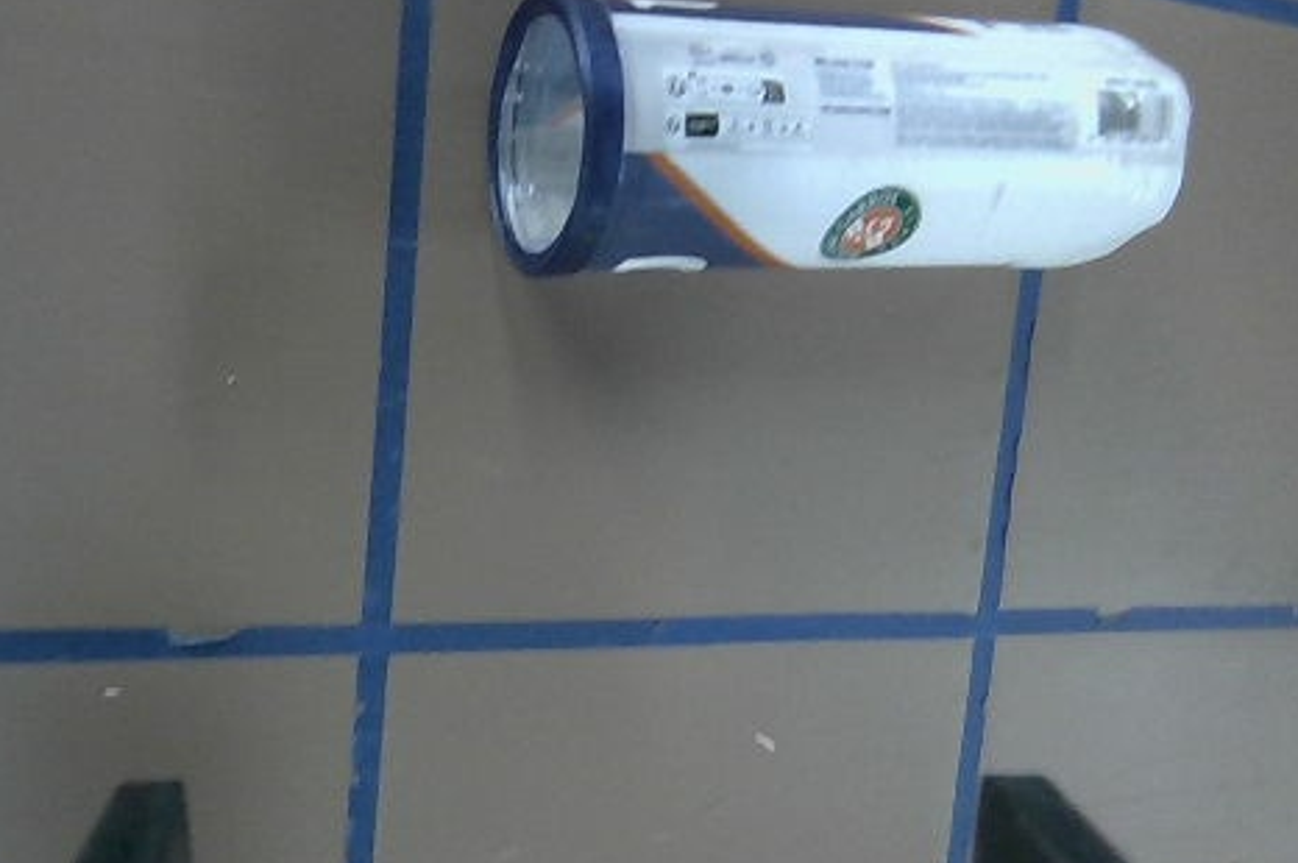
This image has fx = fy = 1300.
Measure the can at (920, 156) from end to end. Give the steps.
Actual size: about 21.6 cm
Opposite edges: (488, 127), (1183, 175)
Size in the image = sqrt((1183 - 488)^2 + (175 - 127)^2) = 697 px
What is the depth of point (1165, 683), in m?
0.526
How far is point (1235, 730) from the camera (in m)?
0.543
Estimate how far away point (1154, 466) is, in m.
0.508
